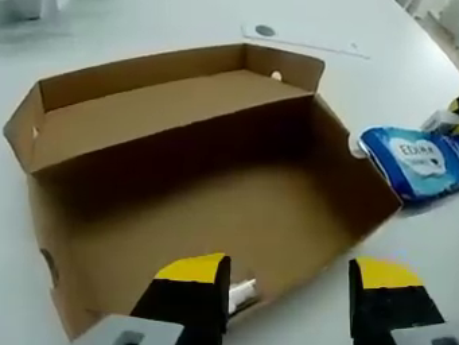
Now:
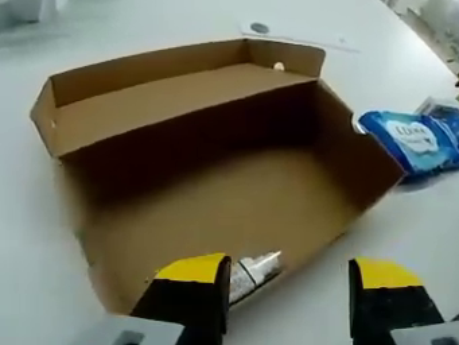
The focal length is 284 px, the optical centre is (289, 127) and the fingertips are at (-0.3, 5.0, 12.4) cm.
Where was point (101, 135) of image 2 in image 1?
[76, 150]
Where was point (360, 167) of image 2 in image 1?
[356, 193]
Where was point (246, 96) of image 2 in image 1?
[237, 110]
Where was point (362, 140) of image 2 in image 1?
[359, 165]
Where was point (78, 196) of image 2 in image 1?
[52, 211]
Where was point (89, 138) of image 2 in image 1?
[68, 152]
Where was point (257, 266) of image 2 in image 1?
[232, 291]
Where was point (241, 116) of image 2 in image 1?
[232, 130]
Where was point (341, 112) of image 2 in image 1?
[337, 132]
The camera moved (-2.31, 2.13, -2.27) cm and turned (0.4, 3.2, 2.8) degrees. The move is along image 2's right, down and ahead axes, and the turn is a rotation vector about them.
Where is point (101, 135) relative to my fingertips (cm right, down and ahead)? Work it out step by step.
In image 1: (76, 150)
Lens distortion: too large to triangulate
Depth ≈ 19.1 cm
Right of the camera ≈ -15.1 cm
Down from the camera ≈ 0.6 cm
Offset = (right, down, depth) − fingertips = (-15.1, 0.6, 19.1) − (-0.3, 5.0, 12.4) = (-14.8, -4.4, 6.7) cm
Between the fingers? no
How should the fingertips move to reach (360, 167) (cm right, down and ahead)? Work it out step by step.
In image 1: (356, 193)
Lens distortion: small
Without the rotation = (356, 193) rotated by (-0.4, -3.2, -2.8) degrees = (343, 191)
Shift in y = 191 − 167 = 24 px
Pixels from centre = 191 − 127 = 64 px
Depth = (focal length × move down − pixels from centre × move ahead) ÷ shift = (284 × 2.13 − 64 × (-2.27)) ÷ 24 = (604.92 − (-145.28)) ÷ 24 = 750.2 ÷ 24 = 31.3 cm
Right of the camera ≈ 7.9 cm
Down from the camera ≈ 4.6 cm
Offset = (right, down, depth) − fingertips = (7.9, 4.6, 31.3) − (-0.3, 5.0, 12.4) = (8.2, -0.4, 18.9) cm
Between the fingers? no
